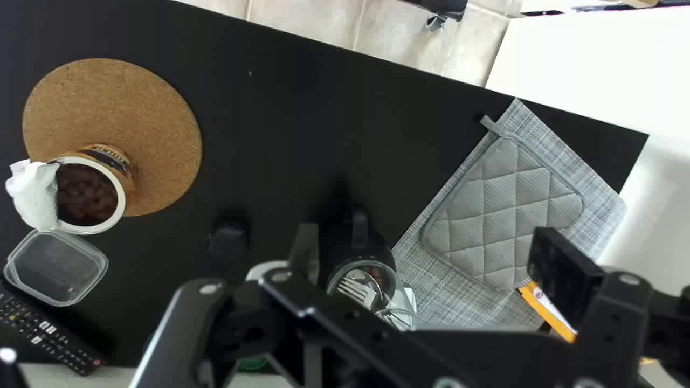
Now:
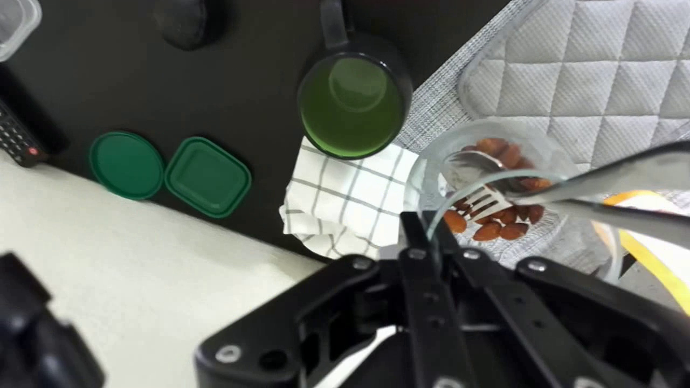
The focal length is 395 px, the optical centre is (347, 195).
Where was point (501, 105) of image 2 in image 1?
[451, 245]
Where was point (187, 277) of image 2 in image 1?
out of view
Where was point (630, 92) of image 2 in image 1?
[527, 221]
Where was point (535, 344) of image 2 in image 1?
on the gripper
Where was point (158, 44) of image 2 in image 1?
[200, 258]
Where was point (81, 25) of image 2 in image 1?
[135, 258]
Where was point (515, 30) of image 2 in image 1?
[450, 202]
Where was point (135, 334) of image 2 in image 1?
out of view
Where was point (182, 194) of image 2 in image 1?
hidden
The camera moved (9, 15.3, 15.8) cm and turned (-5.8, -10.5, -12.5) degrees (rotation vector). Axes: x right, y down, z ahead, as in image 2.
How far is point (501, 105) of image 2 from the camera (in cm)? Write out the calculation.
Match in image 1: (451, 245)
Lens distortion: small
Corrected for the turn = (451, 245) rotated by (5.8, 10.5, 12.5) degrees = (521, 238)
Parallax in y = 238 - 105 = 133 px
Pixels from centre = 238 - 195 = 43 px
Depth = (focal length · move down - pixels from centre · move ahead) / parallax = (395 · 15.3 - 43 · 15.8) / 133 = (6043.5 - 679.4) / 133 = 5364.1 / 133 = 40.3 cm
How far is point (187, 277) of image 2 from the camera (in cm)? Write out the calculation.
Match in image 1: out of view, so can't triangulate
Estimated depth ≈ 43.4 cm
